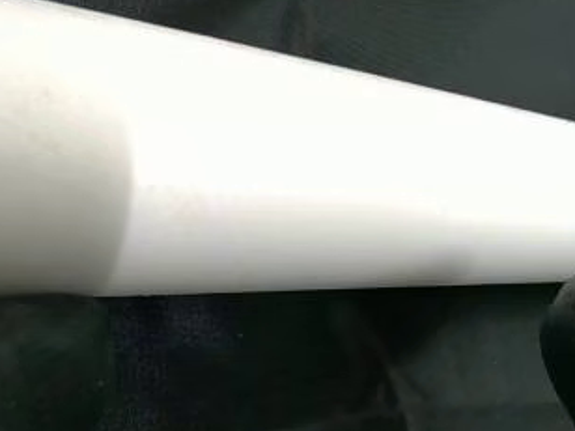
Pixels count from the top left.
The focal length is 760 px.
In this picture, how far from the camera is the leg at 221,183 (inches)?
4 inches
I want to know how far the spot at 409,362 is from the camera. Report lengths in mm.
139 millimeters
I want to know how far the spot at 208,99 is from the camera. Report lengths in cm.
10 centimeters
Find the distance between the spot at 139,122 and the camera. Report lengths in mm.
89 millimeters
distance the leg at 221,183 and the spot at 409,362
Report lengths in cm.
6 centimeters
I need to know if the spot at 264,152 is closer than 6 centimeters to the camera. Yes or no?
no
